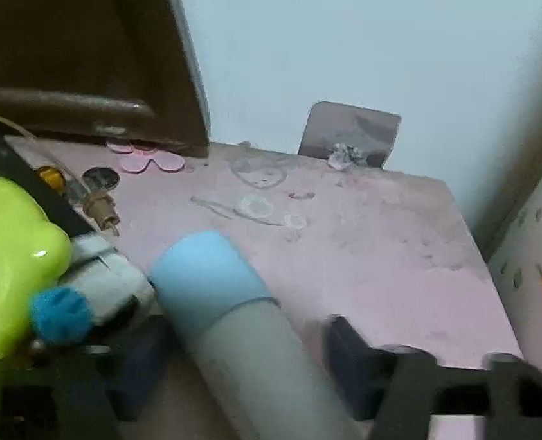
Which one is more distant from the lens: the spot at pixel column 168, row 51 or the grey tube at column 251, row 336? the spot at pixel column 168, row 51
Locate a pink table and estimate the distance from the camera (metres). column 379, row 234, 0.236 m
